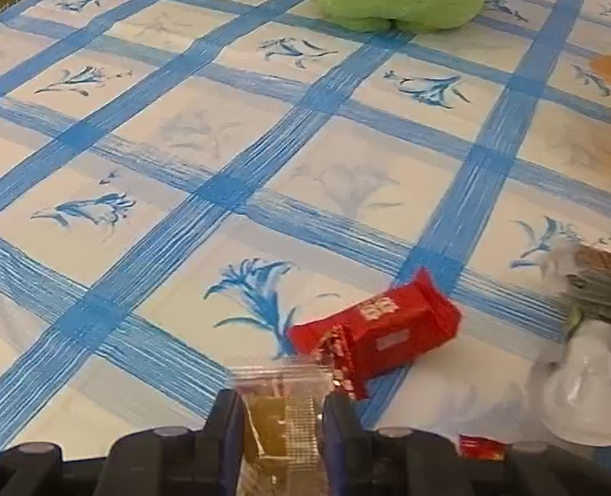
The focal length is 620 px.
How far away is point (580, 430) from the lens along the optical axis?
20.1cm

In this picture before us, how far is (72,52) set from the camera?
1.528ft

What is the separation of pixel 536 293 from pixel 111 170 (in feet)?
0.812

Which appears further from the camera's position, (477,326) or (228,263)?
(228,263)

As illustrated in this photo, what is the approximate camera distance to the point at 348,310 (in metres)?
0.255

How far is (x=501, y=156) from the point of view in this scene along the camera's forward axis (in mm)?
372

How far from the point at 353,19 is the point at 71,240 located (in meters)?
0.303

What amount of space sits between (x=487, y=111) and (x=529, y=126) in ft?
0.100

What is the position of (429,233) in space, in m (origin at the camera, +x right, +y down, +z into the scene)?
(0.064, -0.007, 0.319)

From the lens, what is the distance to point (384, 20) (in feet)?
1.596

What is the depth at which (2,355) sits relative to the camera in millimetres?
251

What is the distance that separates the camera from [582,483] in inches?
3.15

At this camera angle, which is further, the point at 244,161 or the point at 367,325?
the point at 244,161

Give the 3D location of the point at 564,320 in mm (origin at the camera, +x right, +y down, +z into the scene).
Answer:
(123, 34, 274)

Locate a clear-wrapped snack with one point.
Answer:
(284,435)

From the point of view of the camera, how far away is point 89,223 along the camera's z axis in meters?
0.316

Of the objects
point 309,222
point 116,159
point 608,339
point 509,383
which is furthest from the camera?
point 116,159

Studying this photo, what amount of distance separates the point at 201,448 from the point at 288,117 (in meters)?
0.316
